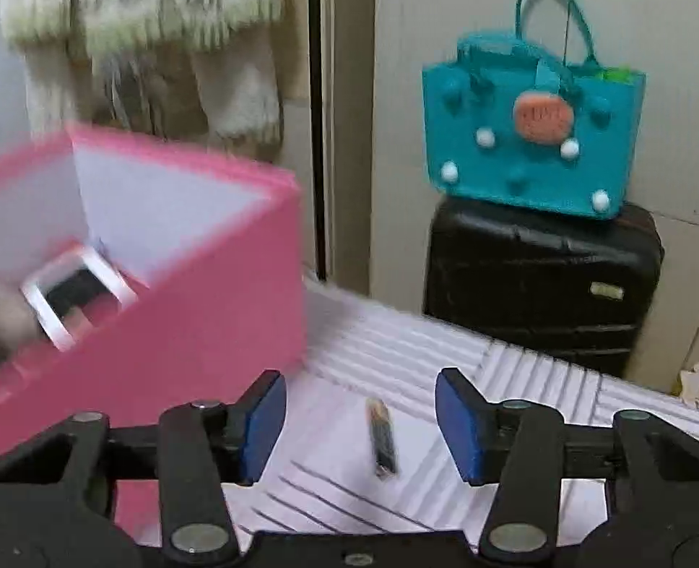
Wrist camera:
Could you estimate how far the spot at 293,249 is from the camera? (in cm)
The camera is 26.9 cm from the spot at 293,249.
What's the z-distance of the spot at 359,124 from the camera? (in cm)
It's 127.4 cm away.
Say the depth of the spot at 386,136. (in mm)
Approximately 1022 mm.
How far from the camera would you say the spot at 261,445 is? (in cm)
10.3 cm.
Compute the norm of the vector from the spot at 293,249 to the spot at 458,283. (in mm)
577 mm
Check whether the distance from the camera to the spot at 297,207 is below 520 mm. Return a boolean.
true
